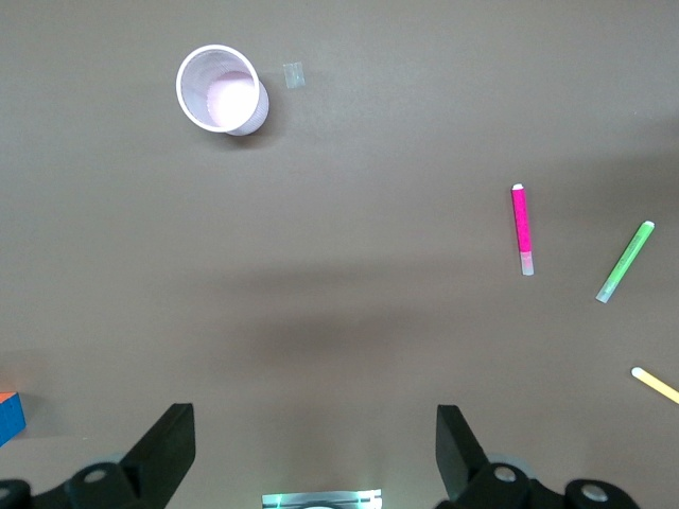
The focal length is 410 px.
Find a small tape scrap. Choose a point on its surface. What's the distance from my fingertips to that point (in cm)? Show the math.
Where the fingertips would meet: pixel (317, 414), depth ≈ 16.4 cm
Small tape scrap: pixel (294, 73), depth ≈ 53.1 cm
Forward = object depth − fingertip depth = 53.1 − 16.4 = 36.7 cm
Right of the fingertips ≈ -5.2 cm
Down from the fingertips ≈ -30.3 cm
Total distance = √(forward² + right² + down²) = √(36.7² + (-5.2)² + (-30.3)²) = 47.9 cm
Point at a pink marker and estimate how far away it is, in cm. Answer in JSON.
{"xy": [523, 228], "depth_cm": 57.5}
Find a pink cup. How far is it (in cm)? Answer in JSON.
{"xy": [219, 89], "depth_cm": 53.2}
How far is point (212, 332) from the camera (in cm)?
60.4
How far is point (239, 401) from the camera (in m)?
0.63
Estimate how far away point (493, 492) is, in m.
0.10
